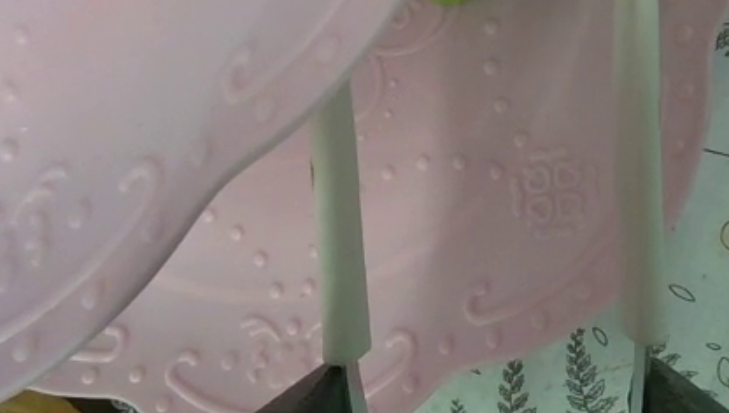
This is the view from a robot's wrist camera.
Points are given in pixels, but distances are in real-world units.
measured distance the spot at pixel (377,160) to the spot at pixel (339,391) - 8.2 centimeters
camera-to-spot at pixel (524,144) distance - 18.4 centimeters
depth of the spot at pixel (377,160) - 20.1 centimeters
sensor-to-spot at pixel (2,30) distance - 10.7 centimeters
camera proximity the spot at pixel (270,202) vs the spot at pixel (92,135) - the spot at pixel (92,135)
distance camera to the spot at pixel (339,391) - 13.2 centimeters
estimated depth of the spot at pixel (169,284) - 22.3 centimeters
